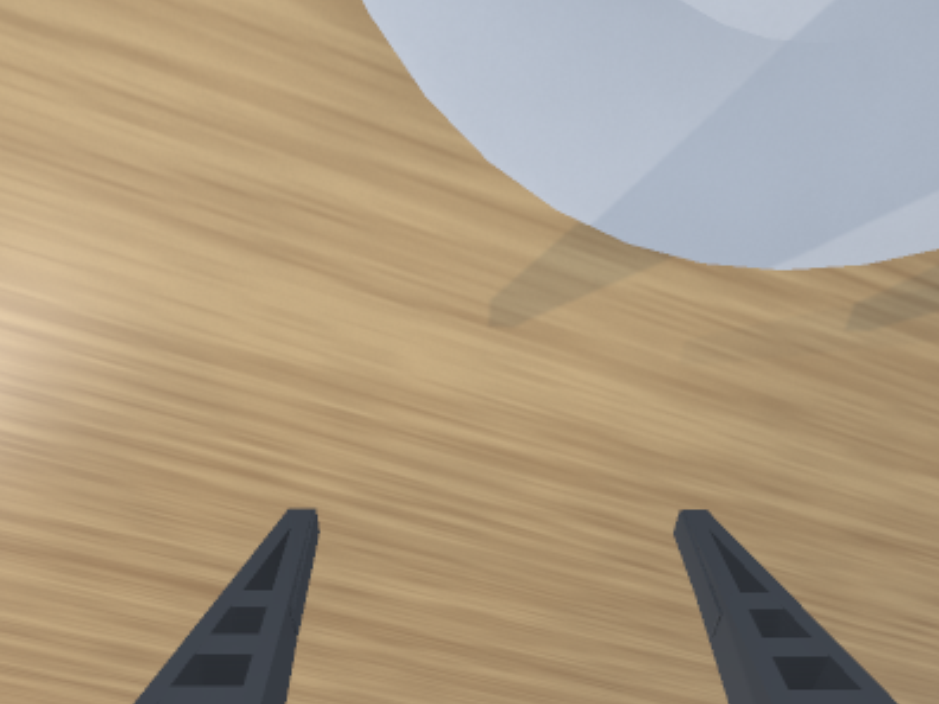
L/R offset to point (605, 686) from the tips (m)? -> Approximately 0.05 m right.
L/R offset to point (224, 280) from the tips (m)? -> Approximately 0.06 m left.
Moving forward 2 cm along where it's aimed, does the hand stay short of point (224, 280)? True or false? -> true
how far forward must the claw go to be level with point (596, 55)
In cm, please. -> About 3 cm.
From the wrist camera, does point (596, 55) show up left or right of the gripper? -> From what I can see, right.
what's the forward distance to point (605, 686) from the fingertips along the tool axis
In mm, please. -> Roughly 35 mm ahead of the tips.
